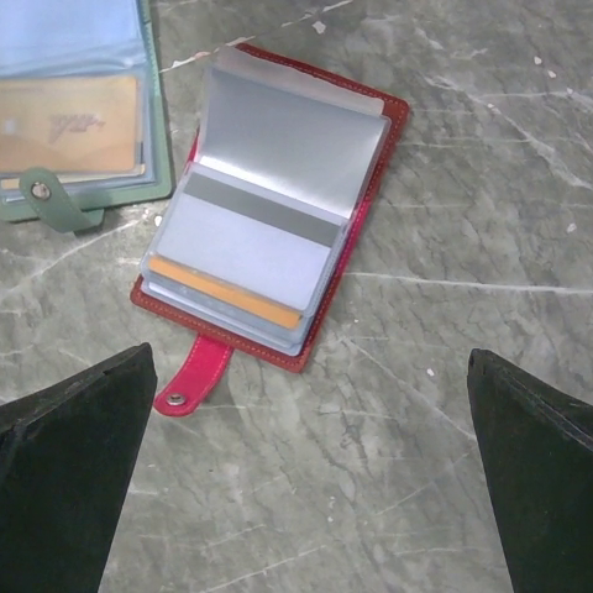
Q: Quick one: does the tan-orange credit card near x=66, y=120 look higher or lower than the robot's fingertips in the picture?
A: Higher
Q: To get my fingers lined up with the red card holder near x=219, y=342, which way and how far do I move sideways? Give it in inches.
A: Left: 2 inches
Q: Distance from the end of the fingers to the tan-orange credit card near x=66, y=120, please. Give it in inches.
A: 9 inches
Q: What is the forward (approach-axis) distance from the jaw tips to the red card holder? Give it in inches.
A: 3 inches
